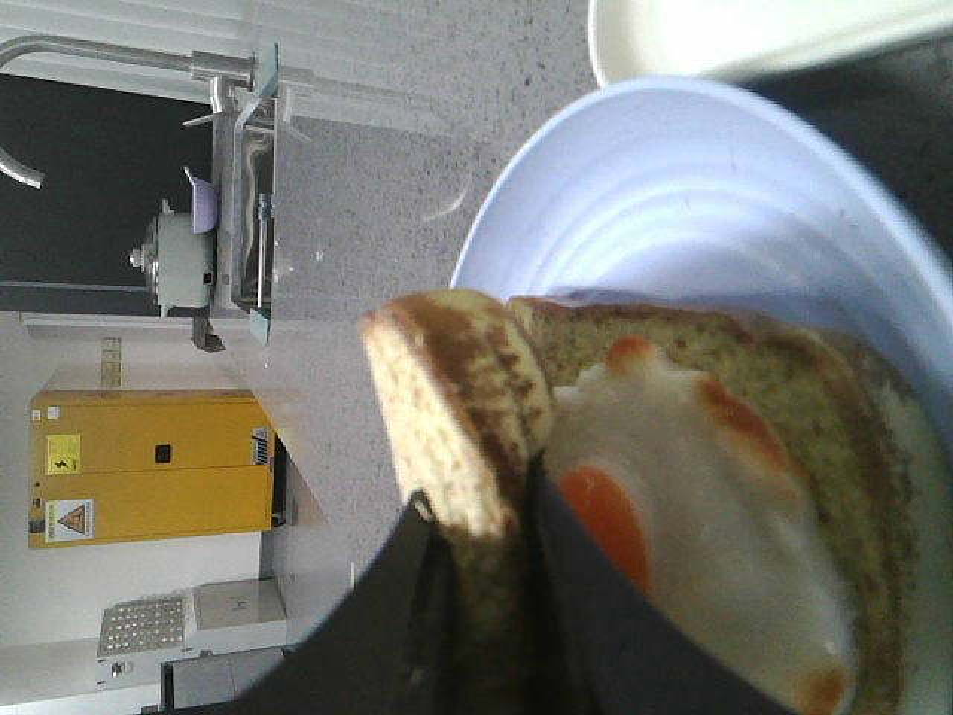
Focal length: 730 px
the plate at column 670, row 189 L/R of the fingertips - right
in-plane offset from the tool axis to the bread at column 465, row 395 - left: 0 centimeters; up: 3 centimeters
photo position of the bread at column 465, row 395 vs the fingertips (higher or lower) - higher
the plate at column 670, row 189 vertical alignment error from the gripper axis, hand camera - up: 4 centimeters
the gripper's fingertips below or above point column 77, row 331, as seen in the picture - below
